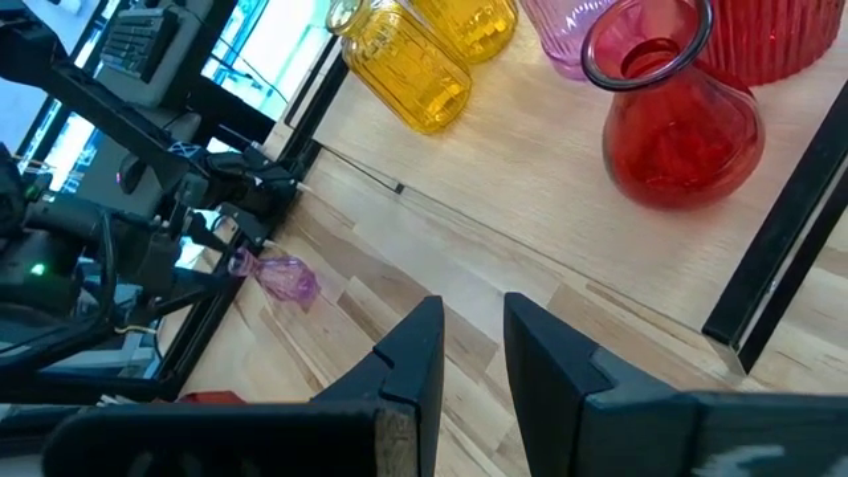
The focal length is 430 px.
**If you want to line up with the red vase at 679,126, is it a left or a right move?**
right

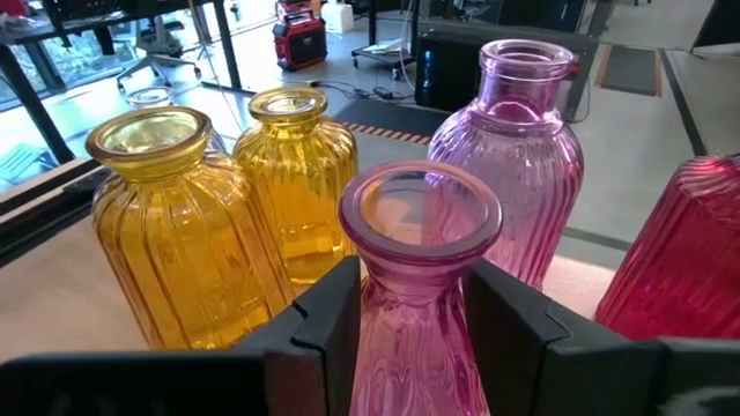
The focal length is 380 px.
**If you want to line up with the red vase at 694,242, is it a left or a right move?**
right

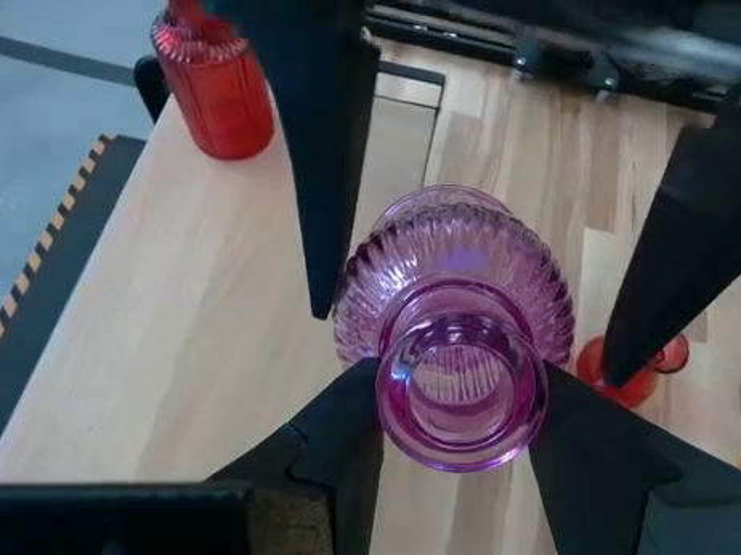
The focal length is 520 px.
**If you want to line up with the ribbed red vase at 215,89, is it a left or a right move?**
left

